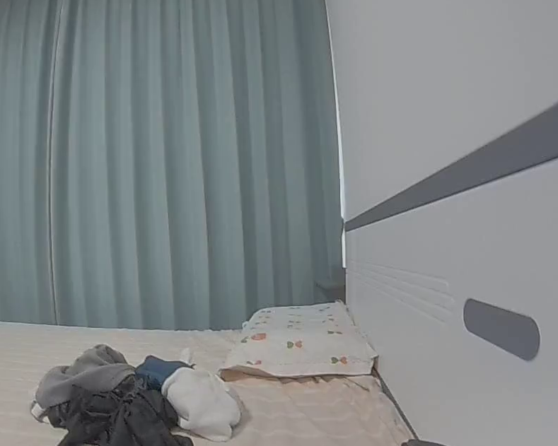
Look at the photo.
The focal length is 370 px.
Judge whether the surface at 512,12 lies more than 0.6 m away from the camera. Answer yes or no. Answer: No
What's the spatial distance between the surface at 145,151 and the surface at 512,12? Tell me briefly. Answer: Looks like 1.96 m.
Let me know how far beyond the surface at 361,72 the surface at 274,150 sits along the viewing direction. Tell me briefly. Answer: Around 0.82 m, I think.
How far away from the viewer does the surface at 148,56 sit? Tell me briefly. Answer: 2.03 m from the camera.
